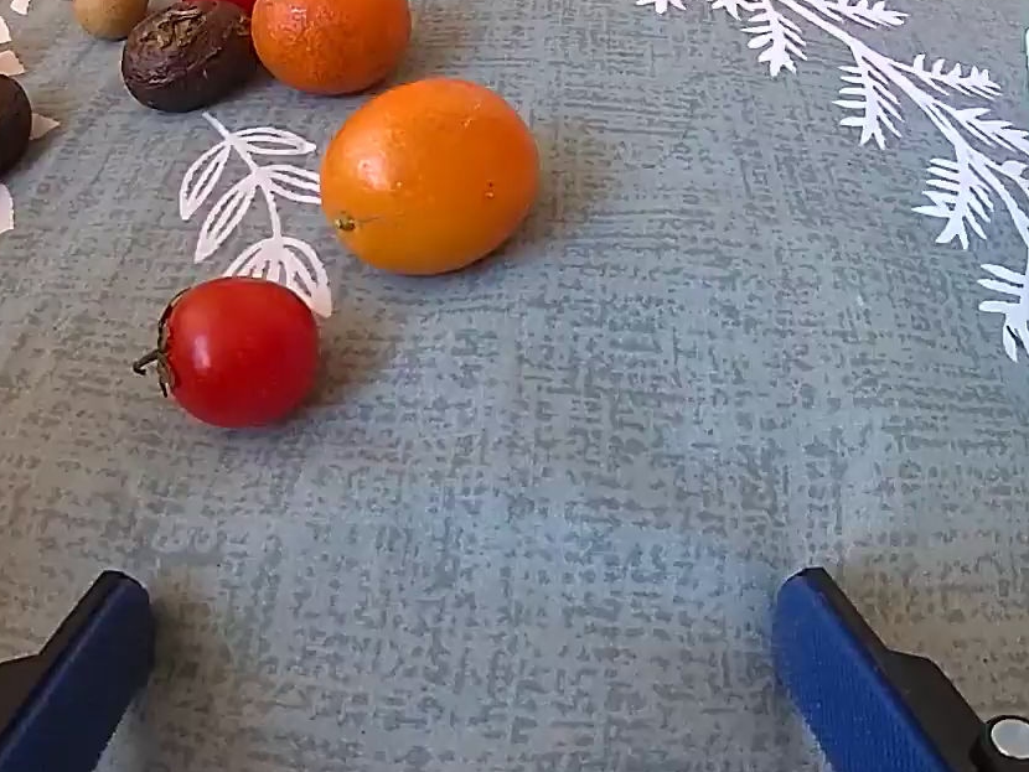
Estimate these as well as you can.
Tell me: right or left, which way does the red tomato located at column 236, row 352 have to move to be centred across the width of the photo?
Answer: right
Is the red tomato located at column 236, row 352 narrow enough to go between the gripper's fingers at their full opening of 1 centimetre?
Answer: no
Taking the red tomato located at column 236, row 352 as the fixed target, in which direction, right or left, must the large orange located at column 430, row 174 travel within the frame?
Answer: left
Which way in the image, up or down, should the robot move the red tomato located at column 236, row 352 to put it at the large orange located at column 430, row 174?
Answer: up
